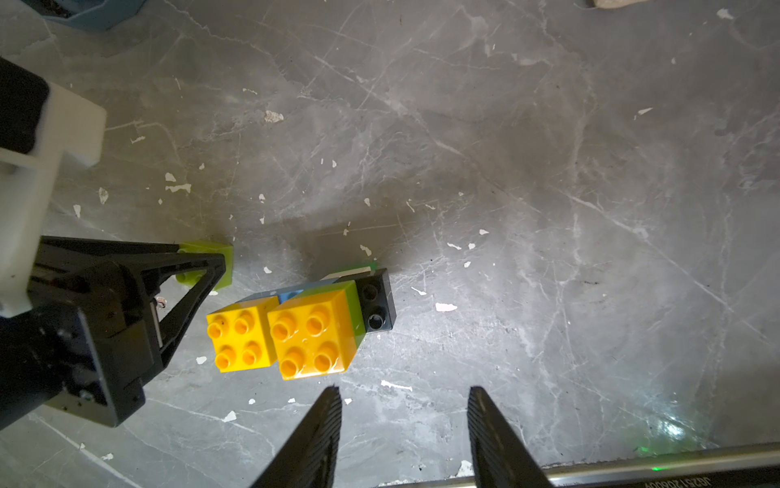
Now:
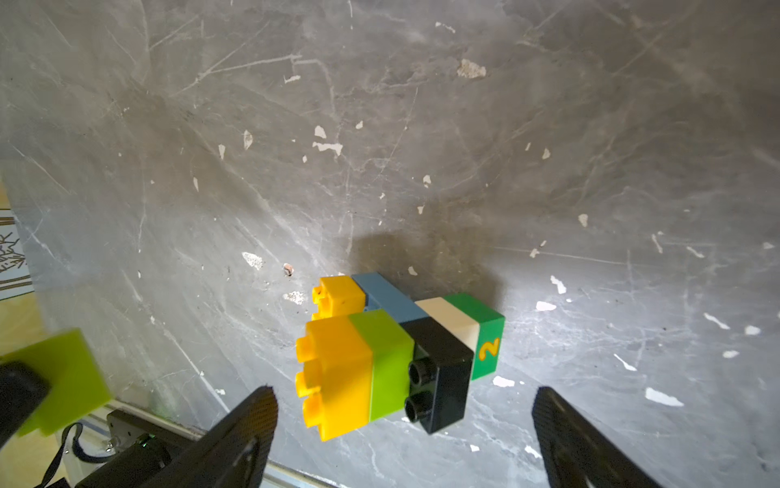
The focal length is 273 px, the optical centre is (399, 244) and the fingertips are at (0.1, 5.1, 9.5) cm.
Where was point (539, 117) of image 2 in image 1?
[323, 141]
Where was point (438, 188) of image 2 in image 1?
[271, 202]
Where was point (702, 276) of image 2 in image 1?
[438, 220]
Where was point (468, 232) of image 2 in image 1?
[299, 228]
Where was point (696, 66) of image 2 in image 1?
[396, 100]
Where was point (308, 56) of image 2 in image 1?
[149, 120]
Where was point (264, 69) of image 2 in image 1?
[111, 135]
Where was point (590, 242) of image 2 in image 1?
[375, 216]
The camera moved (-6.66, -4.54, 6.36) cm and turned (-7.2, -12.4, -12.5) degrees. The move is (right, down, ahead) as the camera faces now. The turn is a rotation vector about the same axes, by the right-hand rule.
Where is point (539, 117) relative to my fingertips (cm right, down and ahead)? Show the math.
In image 1: (323, 141)
Lens distortion: small
With the camera's turn undone = (323, 141) rotated by (7.2, 12.4, 12.5) degrees = (409, 95)
Shift in x = 409 - 539 = -130 px
Pixels from centre = 409 - 399 = 10 px
Depth = (focal length * move right - pixels from centre * move ahead) / shift = (273 * (-6.66) - 10 * 6.36) / (-130) = (-1818.18 - 63.6) / (-130) = -1881.78 / (-130) = 14.5 cm
Right of the camera ~ 7.4 cm
Down from the camera ~ -6.3 cm
From the fingertips = (right, down, depth) - fingertips = (7.4, -6.3, 14.5) - (0.1, 5.1, 9.5) = (7.3, -11.4, 5.0) cm
Is that point where the fingertips would close? no
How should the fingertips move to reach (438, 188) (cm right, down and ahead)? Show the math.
In image 1: (271, 202)
Lens distortion: small
With the camera's turn undone = (271, 202) rotated by (7.2, 12.4, 12.5) degrees = (349, 151)
Shift in x = 349 - 438 = -89 px
Pixels from centre = 349 - 399 = -50 px
Depth = (focal length * move right - pixels from centre * move ahead) / shift = (273 * (-6.66) - (-50) * 6.36) / (-89) = (-1818.18 - (-318)) / (-89) = -1500.18 / (-89) = 16.9 cm
Right of the camera ~ 2.4 cm
Down from the camera ~ -3.2 cm
From the fingertips = (right, down, depth) - fingertips = (2.4, -3.2, 16.9) - (0.1, 5.1, 9.5) = (2.3, -8.3, 7.4) cm
Is that point where the fingertips would close? no
